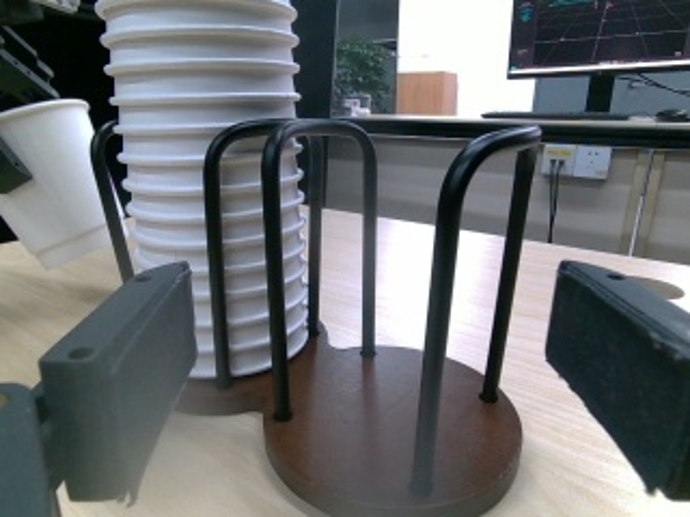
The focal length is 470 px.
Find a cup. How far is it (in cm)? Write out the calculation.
Pixel: (50, 210)
Edge pixels: (13, 110), (45, 266)
Size in pixels = √((45 - 13)² + (266 - 110)²) = 159 px
Actual size ≈ 9.8 cm
Depth = focal length · actual size / size in pixels = 470 · 9.8 / 159 = 29.0 cm
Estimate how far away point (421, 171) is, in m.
1.598
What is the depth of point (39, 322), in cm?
30.8
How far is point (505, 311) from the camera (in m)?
0.188
